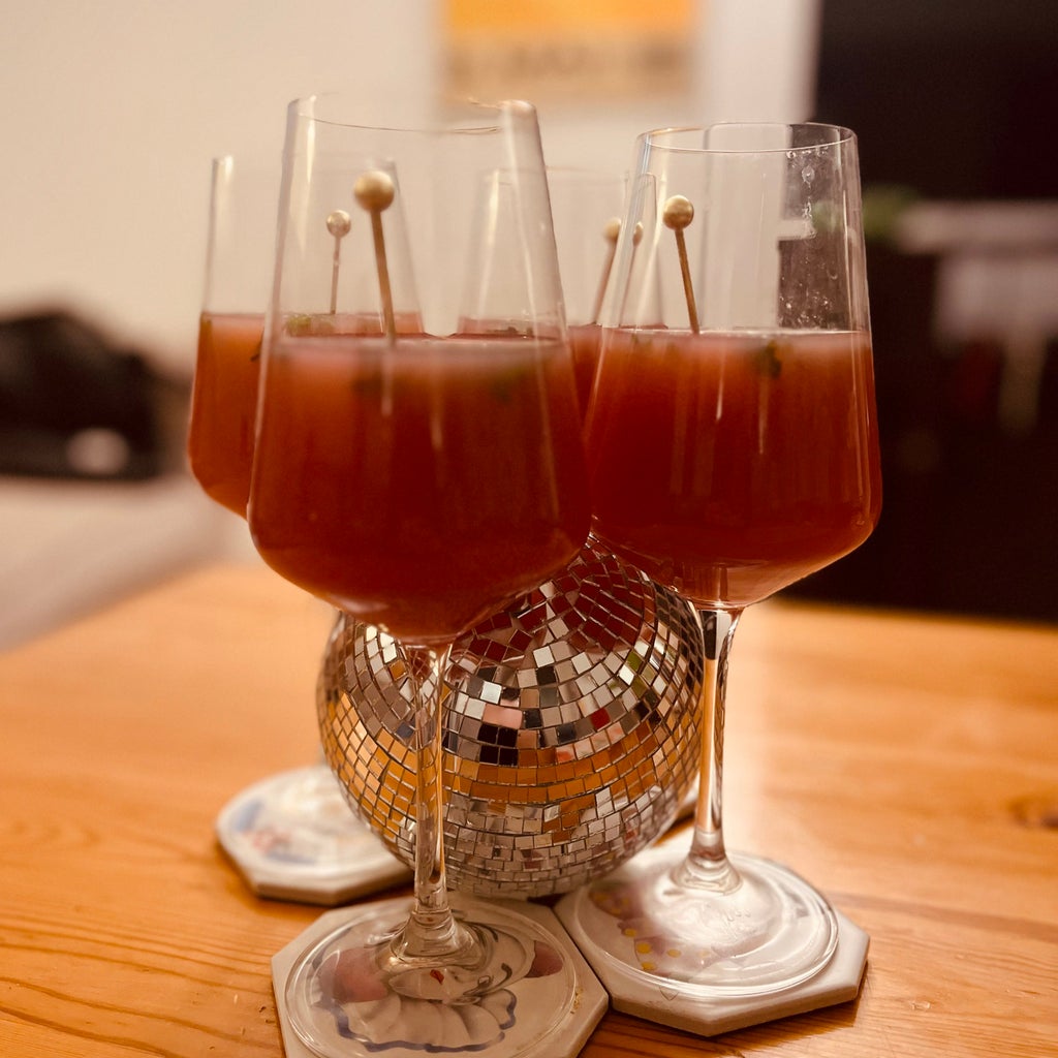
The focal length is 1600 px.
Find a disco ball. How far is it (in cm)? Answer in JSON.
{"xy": [530, 729], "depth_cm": 44.7}
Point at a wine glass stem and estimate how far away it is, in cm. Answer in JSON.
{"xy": [429, 819], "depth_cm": 42.7}
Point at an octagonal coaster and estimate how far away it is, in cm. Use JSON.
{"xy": [722, 1007], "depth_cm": 42.0}
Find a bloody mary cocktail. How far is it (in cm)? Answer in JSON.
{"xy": [417, 474], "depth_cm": 38.6}
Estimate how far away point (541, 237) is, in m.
0.404
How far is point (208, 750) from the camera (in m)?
0.583
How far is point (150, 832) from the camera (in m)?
0.516
